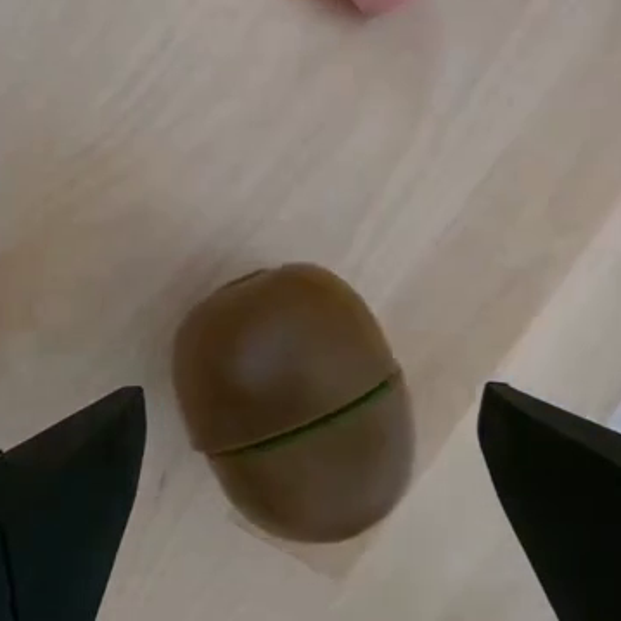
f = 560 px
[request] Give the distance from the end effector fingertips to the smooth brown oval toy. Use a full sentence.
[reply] The smooth brown oval toy sits 0.009 m from the gripper's fingertips.
